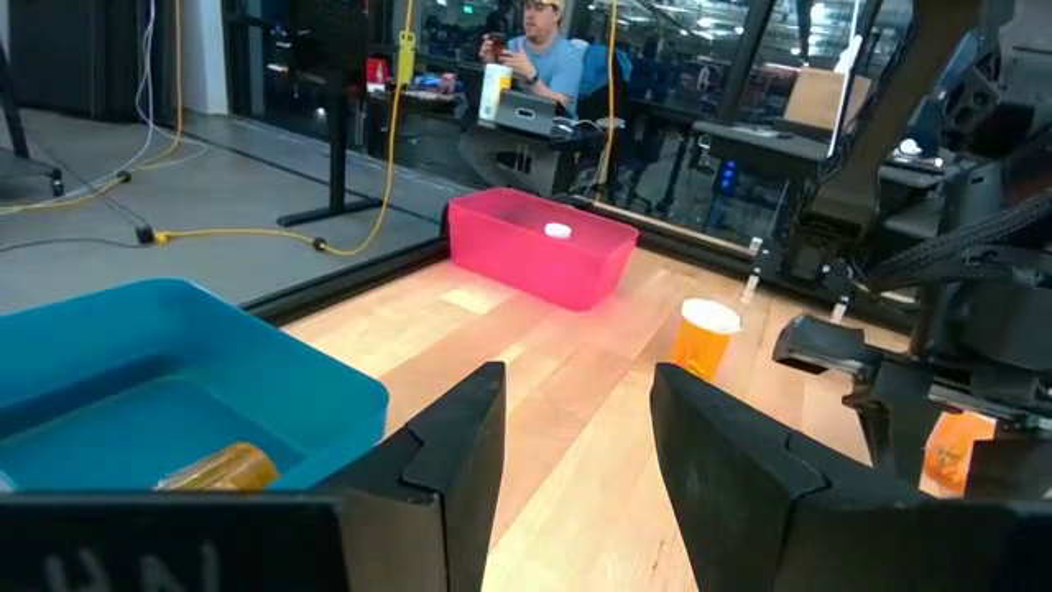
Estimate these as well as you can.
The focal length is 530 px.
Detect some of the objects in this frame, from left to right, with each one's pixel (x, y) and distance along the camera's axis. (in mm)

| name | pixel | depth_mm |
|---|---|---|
| teal plastic bin | [129, 387] | 316 |
| laptop | [472, 78] | 2442 |
| pink plastic bin | [498, 234] | 548 |
| laptop | [516, 111] | 2175 |
| white bottle cap | [554, 229] | 612 |
| white bottle cap | [712, 316] | 422 |

